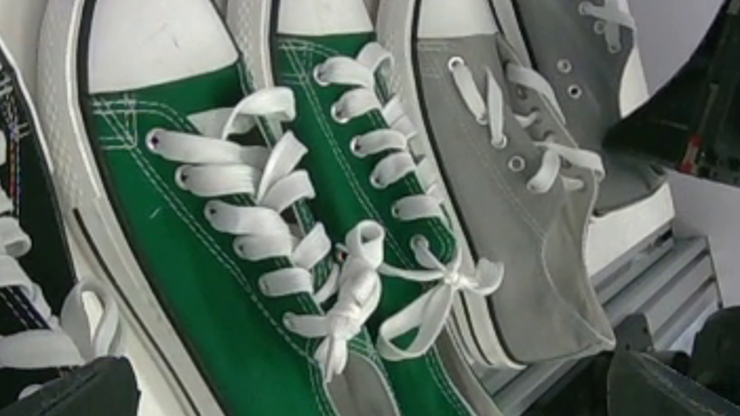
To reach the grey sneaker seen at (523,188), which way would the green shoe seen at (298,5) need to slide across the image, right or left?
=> right
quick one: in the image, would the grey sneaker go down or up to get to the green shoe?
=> up
